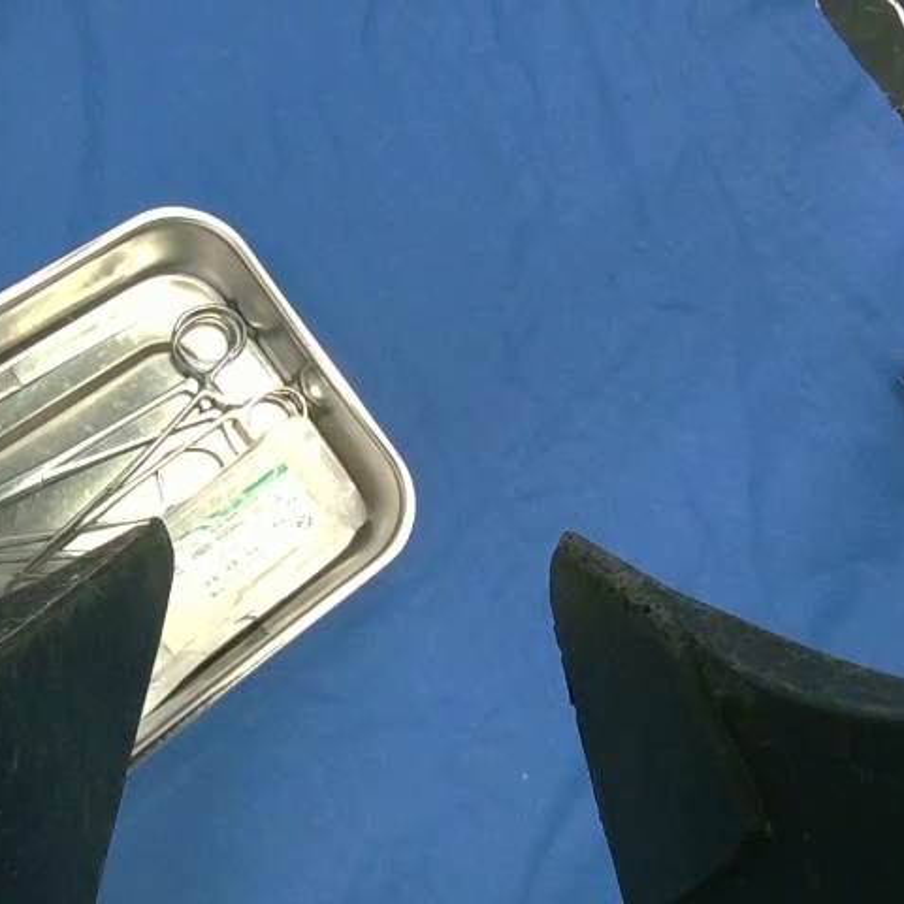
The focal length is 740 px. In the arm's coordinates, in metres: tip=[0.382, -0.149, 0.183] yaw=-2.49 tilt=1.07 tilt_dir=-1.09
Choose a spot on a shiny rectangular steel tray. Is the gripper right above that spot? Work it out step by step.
Shiny rectangular steel tray: pixel (390, 494)
Where the gripper would land: (247, 569)
Offset right in the image: about 0.051 m
Offset up in the image: about 0.029 m
Image right, in the arm's axes = (cos(yaw), sin(yaw)) = (cos(-2.49), sin(-2.49)) = (-0.795, -0.606)
Image up, in the arm's axes = (-sin(yaw), cos(yaw)) = (0.606, -0.795)
Move = offset right * image right + offset up * image up = 0.051 * (-0.795, -0.606) + 0.029 * (0.606, -0.795) = (-0.023, -0.054) m
New position = tip + move = (0.382, -0.149) + (-0.023, -0.054) = (0.359, -0.203) m
Length of the move = sqrt((-0.023)^2 + (-0.054)^2) = 0.059 m
Lined up (within 0.02 m)? 0.059 >= 0.02, so no
